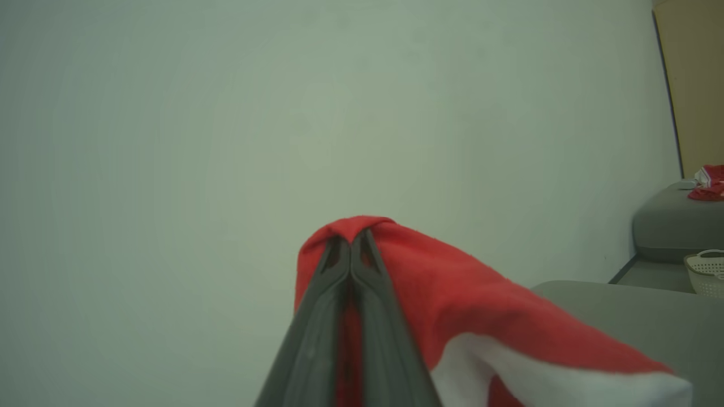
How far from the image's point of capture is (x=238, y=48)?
483 mm

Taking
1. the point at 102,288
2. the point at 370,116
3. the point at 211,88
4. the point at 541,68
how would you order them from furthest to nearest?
the point at 541,68, the point at 370,116, the point at 211,88, the point at 102,288

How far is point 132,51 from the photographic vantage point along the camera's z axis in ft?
1.347

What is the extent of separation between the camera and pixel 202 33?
457mm

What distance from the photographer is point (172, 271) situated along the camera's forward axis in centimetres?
43.4

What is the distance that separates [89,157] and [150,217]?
4.38 inches

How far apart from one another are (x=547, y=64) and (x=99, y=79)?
44.62 inches

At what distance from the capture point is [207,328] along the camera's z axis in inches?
18.07

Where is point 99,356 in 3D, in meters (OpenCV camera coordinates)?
(-0.387, 0.194, 0.394)

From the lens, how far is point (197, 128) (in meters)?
0.448

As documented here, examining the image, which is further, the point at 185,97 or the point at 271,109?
the point at 271,109

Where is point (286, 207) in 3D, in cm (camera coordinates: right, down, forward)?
(-14.1, -3.4, 51.9)

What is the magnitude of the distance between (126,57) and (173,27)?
0.293 feet

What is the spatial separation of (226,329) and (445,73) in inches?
29.43

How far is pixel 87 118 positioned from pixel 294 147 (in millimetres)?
301

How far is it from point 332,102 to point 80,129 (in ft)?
1.327

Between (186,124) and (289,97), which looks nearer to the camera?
(186,124)

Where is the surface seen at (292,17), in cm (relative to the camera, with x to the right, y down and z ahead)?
(-13.5, -40.4, 53.3)

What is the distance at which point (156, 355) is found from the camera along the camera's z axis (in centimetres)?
42.7

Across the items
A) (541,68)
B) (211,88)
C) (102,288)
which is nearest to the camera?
(102,288)

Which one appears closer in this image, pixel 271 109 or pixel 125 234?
pixel 125 234

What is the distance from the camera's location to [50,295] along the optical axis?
0.366 meters

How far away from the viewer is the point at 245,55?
0.489 meters
